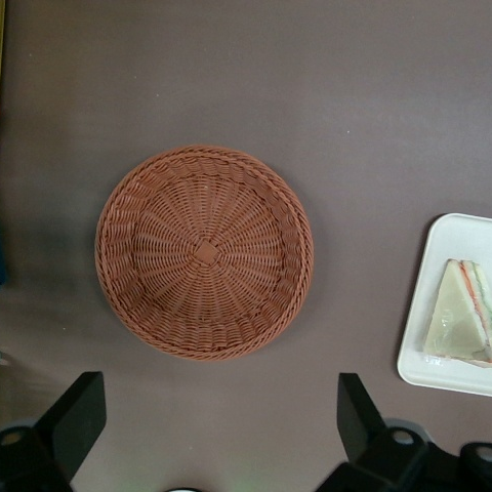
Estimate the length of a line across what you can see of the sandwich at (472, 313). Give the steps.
Real size ≈ 13.5 cm
Edge pixels: (464, 360), (481, 271)
Apparent size = √((481 - 464)² + (360 - 271)²) = 91 px
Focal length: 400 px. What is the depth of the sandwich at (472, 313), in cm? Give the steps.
Depth = focal length × real size / apparent size = 400 × 13.5 / 91 = 59.3 cm
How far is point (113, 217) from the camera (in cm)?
53.6
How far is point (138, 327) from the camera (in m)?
0.558
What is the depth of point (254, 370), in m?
0.621
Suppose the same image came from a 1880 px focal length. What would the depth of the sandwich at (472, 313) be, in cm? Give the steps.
Depth = focal length × real size / apparent size = 1880 × 13.5 / 91 = 278.9 cm
